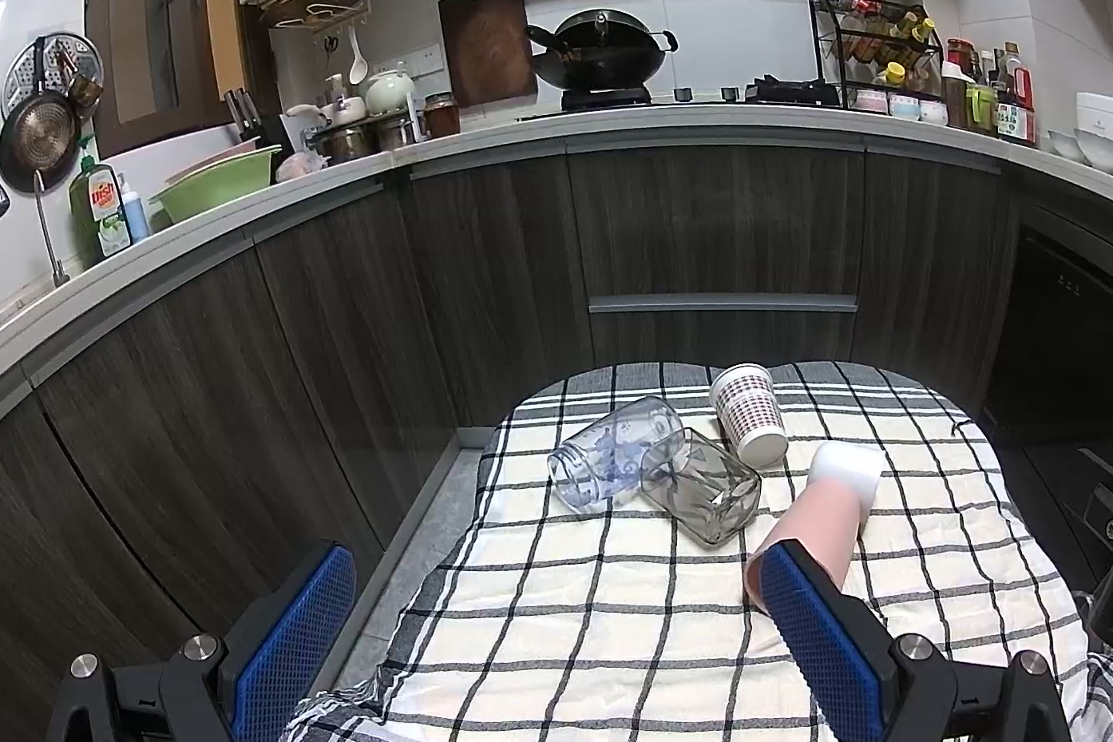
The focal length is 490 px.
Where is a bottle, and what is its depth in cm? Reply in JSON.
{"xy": [596, 466], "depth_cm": 42.4}
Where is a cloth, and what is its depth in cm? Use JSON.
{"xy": [583, 715], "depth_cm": 28.1}
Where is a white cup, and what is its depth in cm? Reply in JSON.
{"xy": [742, 394], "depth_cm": 47.3}
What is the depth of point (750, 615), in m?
0.327
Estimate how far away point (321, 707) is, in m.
0.285
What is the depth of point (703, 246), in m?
0.917
